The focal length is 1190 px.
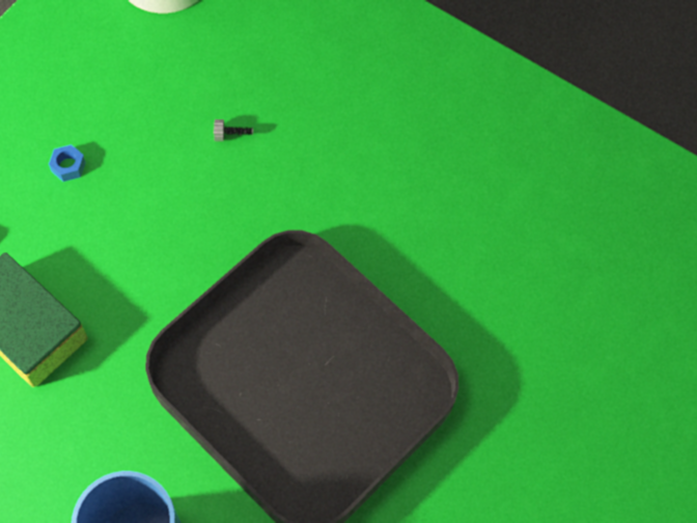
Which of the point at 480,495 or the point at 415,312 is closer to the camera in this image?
the point at 480,495

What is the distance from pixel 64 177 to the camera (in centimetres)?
100.9

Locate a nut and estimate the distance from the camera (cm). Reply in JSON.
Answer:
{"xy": [62, 156], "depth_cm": 101.7}

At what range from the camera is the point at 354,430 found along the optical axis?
0.932 m

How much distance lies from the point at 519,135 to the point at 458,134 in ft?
0.174

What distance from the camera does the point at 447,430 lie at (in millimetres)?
938

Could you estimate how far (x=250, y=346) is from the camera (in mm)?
957

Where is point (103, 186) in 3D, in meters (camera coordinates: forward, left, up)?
(1.014, 0.209, 0.064)

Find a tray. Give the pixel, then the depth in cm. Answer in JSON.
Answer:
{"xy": [302, 379], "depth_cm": 94.7}

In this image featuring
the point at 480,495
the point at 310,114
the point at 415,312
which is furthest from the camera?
the point at 310,114

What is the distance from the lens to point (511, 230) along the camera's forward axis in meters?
1.011

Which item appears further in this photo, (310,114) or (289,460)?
(310,114)

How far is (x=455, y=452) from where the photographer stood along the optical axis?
3.054 ft

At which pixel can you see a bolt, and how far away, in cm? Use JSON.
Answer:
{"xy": [224, 130], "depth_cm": 102.7}

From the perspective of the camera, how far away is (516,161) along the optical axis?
1038 mm

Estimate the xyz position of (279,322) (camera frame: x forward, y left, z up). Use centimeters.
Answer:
(96.6, 5.6, -4.9)

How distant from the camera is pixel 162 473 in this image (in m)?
0.916

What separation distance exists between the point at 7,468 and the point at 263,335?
8.76 inches

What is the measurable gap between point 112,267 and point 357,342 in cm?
21.2

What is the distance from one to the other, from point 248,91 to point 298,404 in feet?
0.960
